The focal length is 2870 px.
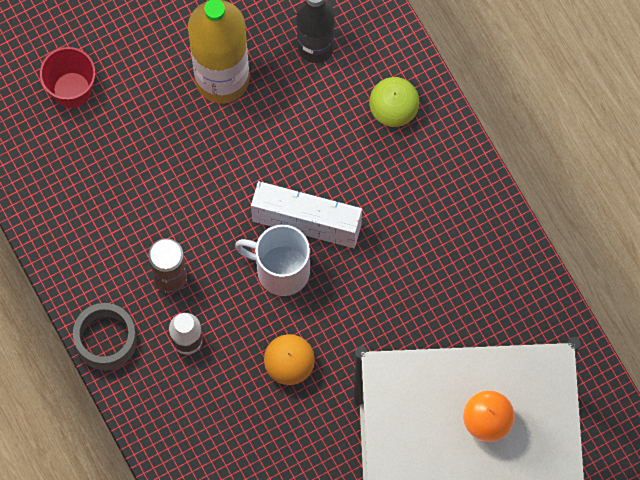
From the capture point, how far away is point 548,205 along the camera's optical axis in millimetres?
5393

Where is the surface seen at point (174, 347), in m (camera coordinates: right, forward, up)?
(-0.227, 4.490, -0.168)

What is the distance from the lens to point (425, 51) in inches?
182.48

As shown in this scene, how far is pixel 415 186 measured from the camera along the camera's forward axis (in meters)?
4.571

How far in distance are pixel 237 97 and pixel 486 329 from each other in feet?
1.800

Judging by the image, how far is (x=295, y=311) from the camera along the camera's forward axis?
4.514 meters

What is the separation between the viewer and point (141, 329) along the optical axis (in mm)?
4506

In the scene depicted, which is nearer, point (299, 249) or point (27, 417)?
point (299, 249)

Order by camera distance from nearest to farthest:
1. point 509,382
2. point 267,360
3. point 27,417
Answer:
point 509,382 → point 267,360 → point 27,417

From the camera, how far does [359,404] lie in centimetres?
446.0

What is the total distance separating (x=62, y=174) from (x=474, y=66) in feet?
3.803

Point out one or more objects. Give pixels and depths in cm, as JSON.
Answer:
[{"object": "box", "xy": [307, 214], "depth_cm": 446.6}]

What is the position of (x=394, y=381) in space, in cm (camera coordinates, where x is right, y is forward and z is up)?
(10.8, 416.5, -20.5)

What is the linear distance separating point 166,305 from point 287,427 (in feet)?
0.898

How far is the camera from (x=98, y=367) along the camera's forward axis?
4475 millimetres

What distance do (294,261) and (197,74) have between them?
0.332 metres

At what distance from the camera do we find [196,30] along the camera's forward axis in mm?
4377

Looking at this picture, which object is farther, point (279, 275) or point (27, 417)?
point (27, 417)
